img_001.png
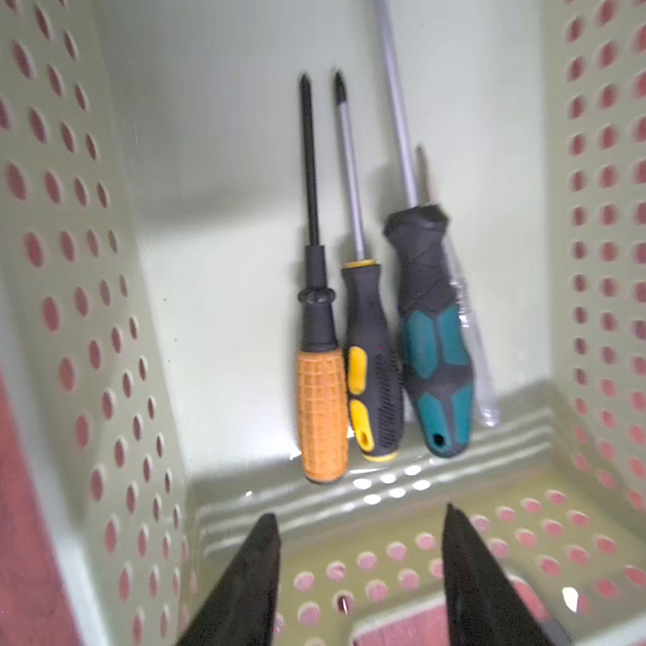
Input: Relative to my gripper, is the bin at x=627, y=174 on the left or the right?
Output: Pretty sure it's right.
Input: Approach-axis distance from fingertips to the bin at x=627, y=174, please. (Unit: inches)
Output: I'd say 3.9 in.
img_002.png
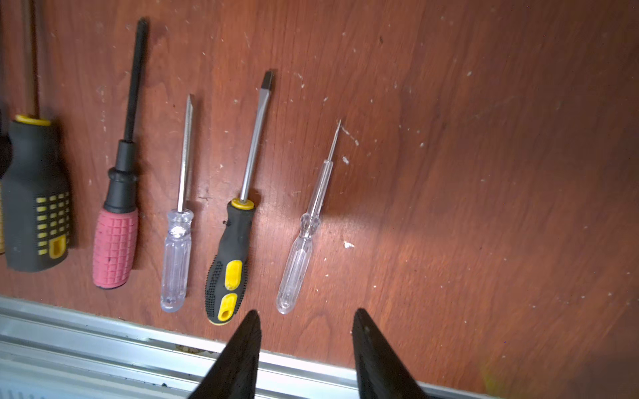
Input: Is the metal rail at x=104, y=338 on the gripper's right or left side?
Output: For the metal rail at x=104, y=338, it's left.
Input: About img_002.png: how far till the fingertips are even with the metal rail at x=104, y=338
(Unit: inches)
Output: About 2.3 in along the axis.
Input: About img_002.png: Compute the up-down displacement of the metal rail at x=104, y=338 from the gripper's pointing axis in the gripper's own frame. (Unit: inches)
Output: Around 4.0 in down, I think.
